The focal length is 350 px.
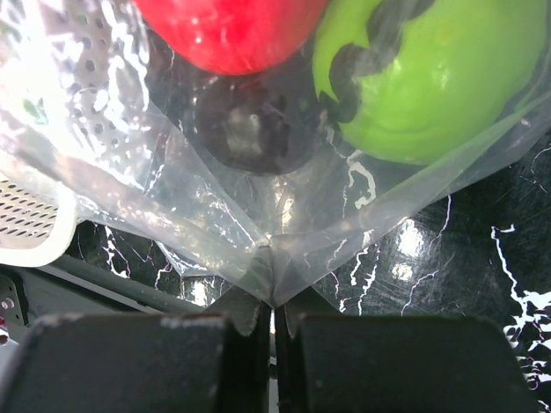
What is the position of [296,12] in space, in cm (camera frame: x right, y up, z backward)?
(0.7, 6.2, -11.0)

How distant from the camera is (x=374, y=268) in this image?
8.53 inches

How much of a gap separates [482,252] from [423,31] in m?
0.137

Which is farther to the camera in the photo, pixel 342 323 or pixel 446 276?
pixel 446 276

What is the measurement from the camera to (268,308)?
0.087 m

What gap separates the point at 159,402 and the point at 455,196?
191mm

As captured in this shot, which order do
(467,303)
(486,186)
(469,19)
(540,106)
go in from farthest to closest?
(467,303) > (486,186) > (540,106) > (469,19)

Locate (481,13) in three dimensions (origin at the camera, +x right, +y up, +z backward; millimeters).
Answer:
(57, 54, -95)

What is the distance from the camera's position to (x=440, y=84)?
0.338 feet

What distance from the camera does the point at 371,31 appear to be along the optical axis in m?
0.105

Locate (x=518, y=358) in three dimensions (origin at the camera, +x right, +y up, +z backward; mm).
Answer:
(141, -88, -196)

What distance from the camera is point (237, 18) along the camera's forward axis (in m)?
0.108

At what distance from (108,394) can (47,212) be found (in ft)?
0.989

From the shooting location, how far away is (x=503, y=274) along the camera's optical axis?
7.35 inches

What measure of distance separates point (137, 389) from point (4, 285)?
0.492 m

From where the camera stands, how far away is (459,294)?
0.200m

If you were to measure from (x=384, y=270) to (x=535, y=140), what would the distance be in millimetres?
105

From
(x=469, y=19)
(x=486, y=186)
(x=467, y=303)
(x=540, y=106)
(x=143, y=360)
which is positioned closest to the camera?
(x=143, y=360)

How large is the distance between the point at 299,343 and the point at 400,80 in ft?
0.311

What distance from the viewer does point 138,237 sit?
298 millimetres

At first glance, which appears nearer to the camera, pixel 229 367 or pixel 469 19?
pixel 229 367

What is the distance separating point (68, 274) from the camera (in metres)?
0.362

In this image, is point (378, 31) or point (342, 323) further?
point (378, 31)
